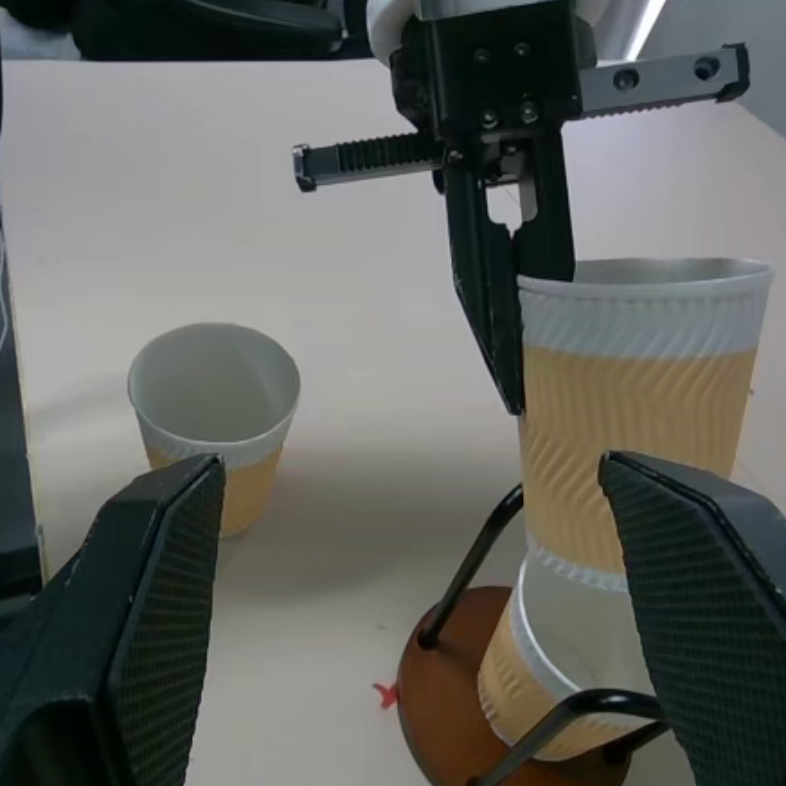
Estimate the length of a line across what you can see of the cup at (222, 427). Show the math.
Physical size ~ 6.5 cm
Edge pixels: (132, 400), (280, 445)
Size in pixels = sqrt((280 - 132)**2 + (445 - 400)**2) = 155 px
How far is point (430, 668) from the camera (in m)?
0.316
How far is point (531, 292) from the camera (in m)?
0.189
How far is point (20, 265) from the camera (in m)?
0.458
